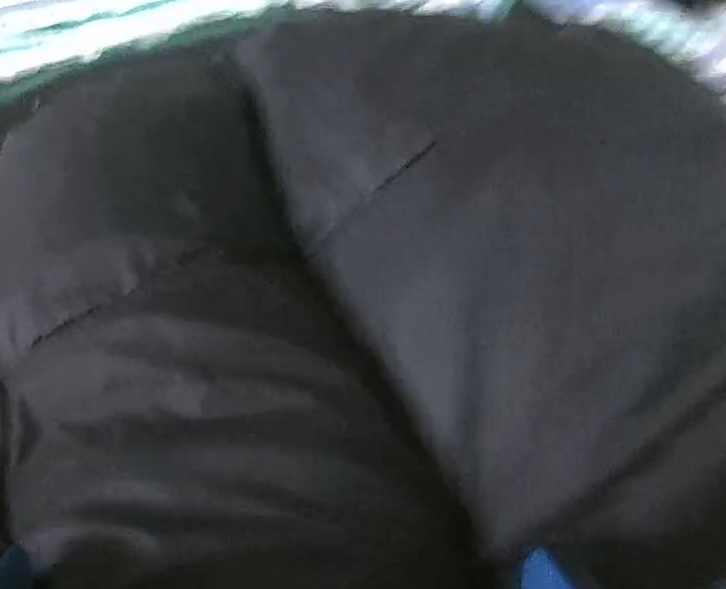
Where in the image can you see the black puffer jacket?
[220,332]

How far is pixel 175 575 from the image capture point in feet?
0.297

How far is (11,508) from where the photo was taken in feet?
0.343

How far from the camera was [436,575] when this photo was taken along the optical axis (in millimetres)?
100

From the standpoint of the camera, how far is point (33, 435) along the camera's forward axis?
0.371 ft

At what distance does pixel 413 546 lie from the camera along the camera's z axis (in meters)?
0.102

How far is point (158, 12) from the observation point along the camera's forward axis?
476mm

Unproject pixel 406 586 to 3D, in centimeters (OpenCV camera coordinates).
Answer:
(0.8, 4.8, 9.7)

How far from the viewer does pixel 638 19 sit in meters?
0.444

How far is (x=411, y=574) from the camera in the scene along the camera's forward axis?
98 mm
